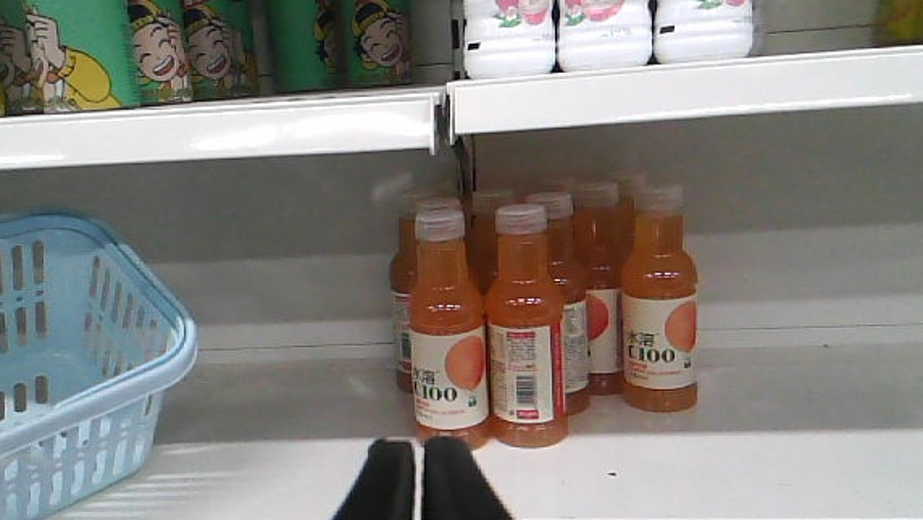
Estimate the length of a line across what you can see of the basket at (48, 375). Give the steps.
Real size ≈ 25.2 cm
Edge pixels: (48, 213), (48, 514)
Size in the image = 514 - 213 = 301 px
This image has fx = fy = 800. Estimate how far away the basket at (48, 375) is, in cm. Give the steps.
Distance from the camera = focal length × real size / size in the image = 800 × 25.2 / 301 = 67.0 cm
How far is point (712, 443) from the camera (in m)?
0.638
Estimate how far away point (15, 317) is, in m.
0.692
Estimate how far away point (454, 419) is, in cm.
64.7
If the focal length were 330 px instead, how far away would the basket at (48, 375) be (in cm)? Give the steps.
Distance from the camera = focal length × real size / size in the image = 330 × 25.2 / 301 = 27.6 cm
